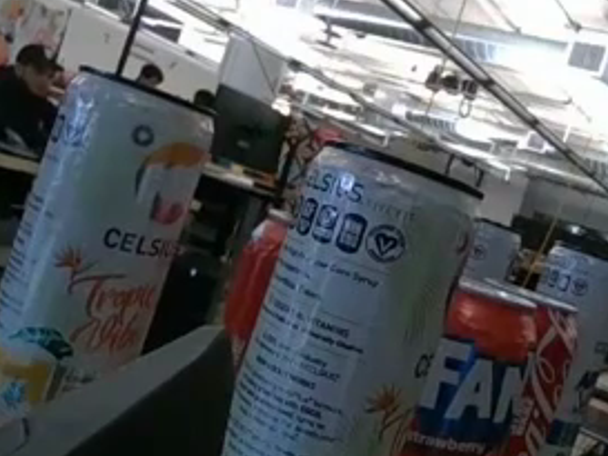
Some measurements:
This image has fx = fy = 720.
<question>Could you figure out which of point (361, 234) and point (14, 401) is farther away?</question>
<answer>point (14, 401)</answer>
<question>How far does the camera sit from point (326, 1), in feet?</question>
<answer>16.4 feet</answer>
<question>how far between point (600, 23) and point (270, 72)
(Unit: feet)</question>
<answer>7.4 feet</answer>
<question>Give me the depth of point (428, 114). (Unit: feet)</question>
<answer>16.6 feet</answer>
<question>30 feet: is point (600, 23) farther than that from the camera?</question>
<answer>no</answer>
<question>What distance is point (297, 423) from the camera at, in feet?</question>
<answer>0.7 feet</answer>
<question>Give me the range from the camera to point (270, 72). (Unit: feet)</question>
<answer>16.9 feet</answer>
